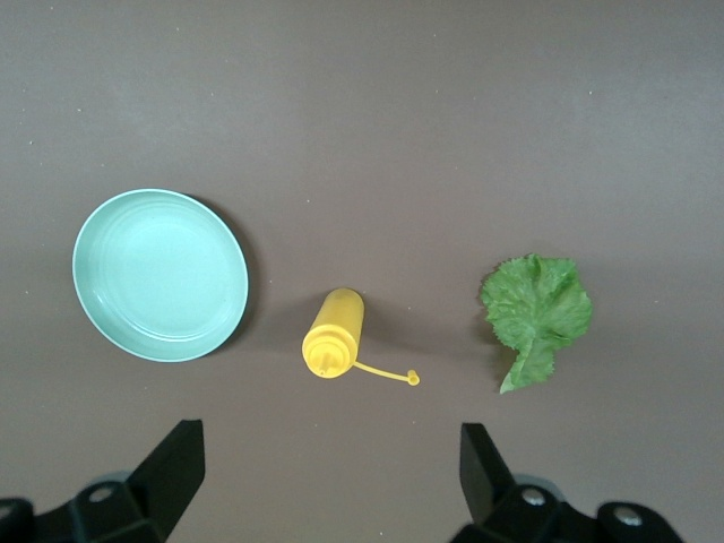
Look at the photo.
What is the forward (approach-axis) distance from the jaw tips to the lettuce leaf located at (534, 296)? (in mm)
Estimated 323 mm.

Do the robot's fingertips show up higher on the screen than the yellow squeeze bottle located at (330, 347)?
No.

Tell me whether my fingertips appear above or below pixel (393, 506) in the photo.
In the photo, the fingertips are above pixel (393, 506).

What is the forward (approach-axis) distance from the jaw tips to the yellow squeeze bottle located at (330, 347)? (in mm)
Estimated 196 mm.

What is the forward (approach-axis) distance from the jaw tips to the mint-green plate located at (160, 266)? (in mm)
Estimated 346 mm.

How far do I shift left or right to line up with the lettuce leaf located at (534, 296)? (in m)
Maybe 0.203 m to the right.

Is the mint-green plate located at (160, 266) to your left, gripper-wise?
yes

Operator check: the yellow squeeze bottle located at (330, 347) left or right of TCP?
For the yellow squeeze bottle located at (330, 347), it's left.

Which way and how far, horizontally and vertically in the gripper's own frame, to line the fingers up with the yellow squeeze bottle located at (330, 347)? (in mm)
To center the yellow squeeze bottle located at (330, 347) on the tool axis, the gripper moves 15 mm to the left and 24 mm down.

